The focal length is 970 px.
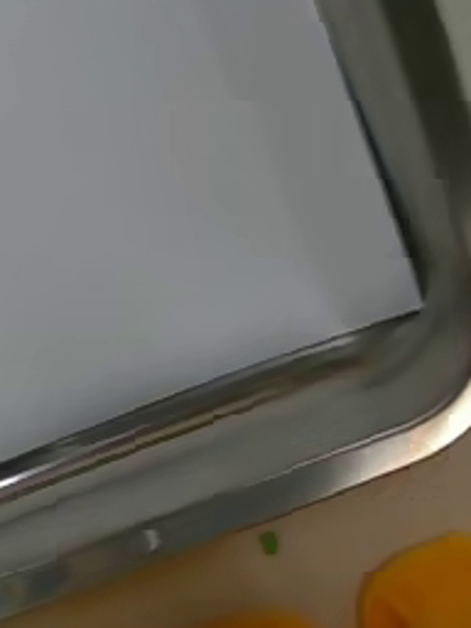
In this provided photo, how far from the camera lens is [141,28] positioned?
0.230 m

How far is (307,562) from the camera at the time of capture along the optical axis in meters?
0.288

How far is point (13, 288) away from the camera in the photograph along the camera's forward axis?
24.9 cm

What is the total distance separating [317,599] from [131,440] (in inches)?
3.11

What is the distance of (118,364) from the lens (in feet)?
0.847

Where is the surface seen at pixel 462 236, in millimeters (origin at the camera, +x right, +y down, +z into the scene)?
(53, -18, 226)

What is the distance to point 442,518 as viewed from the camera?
28.7cm

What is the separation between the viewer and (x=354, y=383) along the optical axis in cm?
25.6

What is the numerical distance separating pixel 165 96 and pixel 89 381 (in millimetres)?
78

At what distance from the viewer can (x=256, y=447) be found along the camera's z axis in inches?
9.90

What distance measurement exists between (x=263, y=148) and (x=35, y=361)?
0.269ft

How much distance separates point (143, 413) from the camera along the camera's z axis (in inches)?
10.34

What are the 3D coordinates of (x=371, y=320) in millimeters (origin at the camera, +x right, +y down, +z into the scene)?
(36, 1, 258)

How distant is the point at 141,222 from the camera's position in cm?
24.5

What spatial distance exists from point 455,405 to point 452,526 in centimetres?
6.5

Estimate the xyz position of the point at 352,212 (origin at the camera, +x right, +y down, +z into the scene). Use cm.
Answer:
(3.0, -2.6, 24.8)
